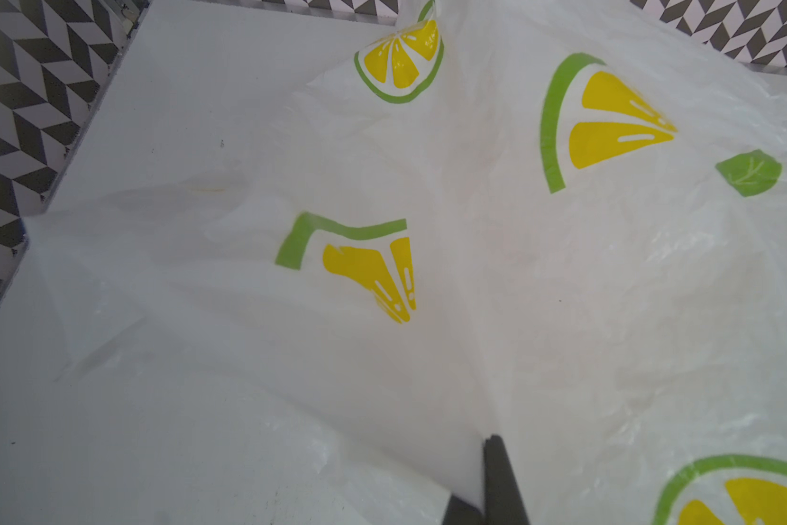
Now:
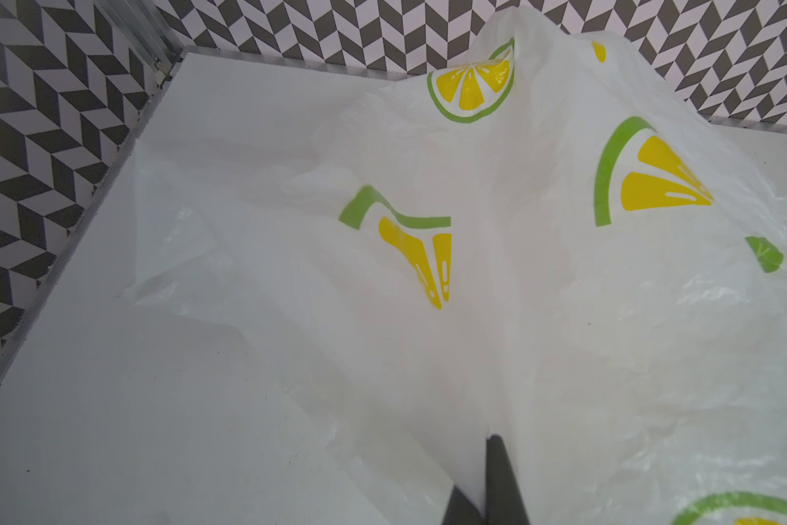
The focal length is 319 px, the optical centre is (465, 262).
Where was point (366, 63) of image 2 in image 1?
[353, 7]
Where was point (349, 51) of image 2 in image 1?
out of view
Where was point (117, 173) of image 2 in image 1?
[94, 129]
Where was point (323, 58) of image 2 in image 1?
[306, 1]
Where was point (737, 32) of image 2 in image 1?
out of view
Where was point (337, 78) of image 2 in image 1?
[320, 24]
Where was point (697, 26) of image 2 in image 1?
out of view
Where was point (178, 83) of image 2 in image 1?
[148, 32]
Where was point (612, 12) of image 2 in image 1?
out of view
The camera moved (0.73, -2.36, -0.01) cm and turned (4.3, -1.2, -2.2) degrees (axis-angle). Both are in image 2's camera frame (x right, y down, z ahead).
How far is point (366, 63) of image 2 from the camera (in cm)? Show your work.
Match in image 1: (353, 7)
Lens distortion: small, but non-square pixels can throw off triangulation
Estimated depth ≈ 38.5 cm
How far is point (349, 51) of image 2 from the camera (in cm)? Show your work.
Match in image 1: out of view, so can't triangulate
Estimated depth ≈ 37.4 cm
